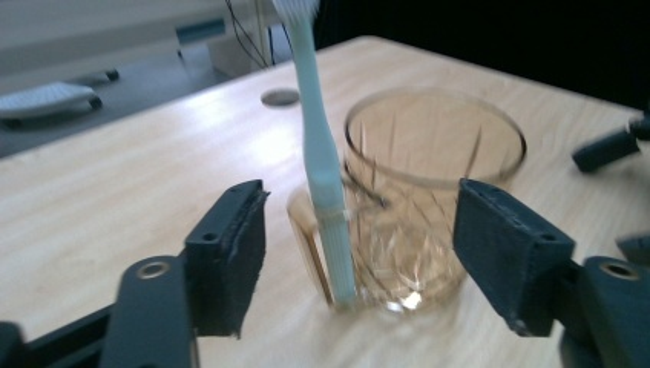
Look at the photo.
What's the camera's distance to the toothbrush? The photo places the toothbrush at a depth of 115 mm.
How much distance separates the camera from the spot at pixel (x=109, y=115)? The spot at pixel (x=109, y=115) is at a depth of 1599 mm.
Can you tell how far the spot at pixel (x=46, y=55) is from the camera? From the look of it, the spot at pixel (x=46, y=55) is 1094 mm from the camera.
